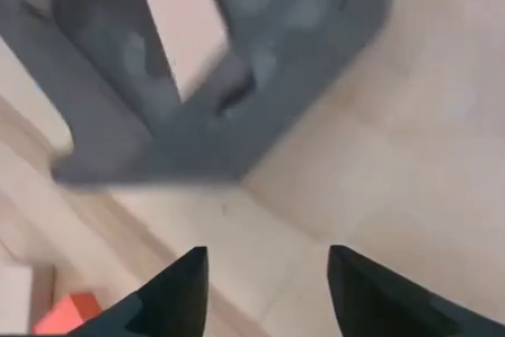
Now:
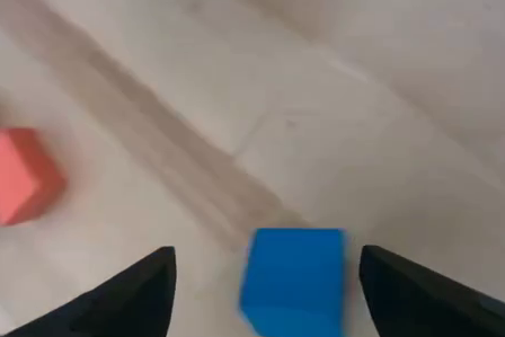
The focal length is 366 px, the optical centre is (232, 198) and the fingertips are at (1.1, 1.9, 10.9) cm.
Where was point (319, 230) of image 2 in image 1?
out of view
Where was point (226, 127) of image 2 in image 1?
[250, 299]
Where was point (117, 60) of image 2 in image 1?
[163, 240]
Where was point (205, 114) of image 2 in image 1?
[233, 287]
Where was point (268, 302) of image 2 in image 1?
out of view
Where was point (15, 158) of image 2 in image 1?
[77, 319]
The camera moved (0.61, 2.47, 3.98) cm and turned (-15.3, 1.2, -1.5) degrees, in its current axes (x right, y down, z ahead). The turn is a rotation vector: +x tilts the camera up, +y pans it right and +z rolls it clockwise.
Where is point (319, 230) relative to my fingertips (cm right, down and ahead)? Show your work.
Same point in image 1: out of view, so can't triangulate
Depth by eye ~ 11.1 cm
Right of the camera = (x - centre x) * depth / focal length = (319 - 232) * 11.1 / 366 = 2.6 cm
Down from the camera = (y - centre y) * depth / focal length = (230 - 198) * 11.1 / 366 = 1.0 cm
Offset = (right, down, depth) - fingertips = (2.6, 1.0, 11.1) - (1.1, 1.9, 10.9) = (1.5, -0.9, 0.2) cm
Between the fingers? yes
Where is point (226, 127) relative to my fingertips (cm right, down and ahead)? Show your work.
Same point in image 1: (250, 299)
Lens distortion: small
Without the rotation = (250, 299) rotated by (15.3, -1.2, 1.5) degrees = (240, 199)
Disparity in y = 199 - 127 = 72 px
Pixels from centre = 199 - 198 = 1 px
Depth = (focal length * move down - pixels from centre * move ahead) / disparity = (366 * 2.47 - 1 * 3.98) / 72 = (904.02 - 3.98) / 72 = 900.04 / 72 = 12.5 cm
Right of the camera = (x - centre x) * depth / focal length = (226 - 232) * 12.5 / 366 = -0.2 cm
Down from the camera = (y - centre y) * depth / focal length = (127 - 198) * 12.5 / 366 = -2.4 cm
Offset = (right, down, depth) - fingertips = (-0.2, -2.4, 12.5) - (1.1, 1.9, 10.9) = (-1.3, -4.3, 1.6) cm
Between the fingers? no
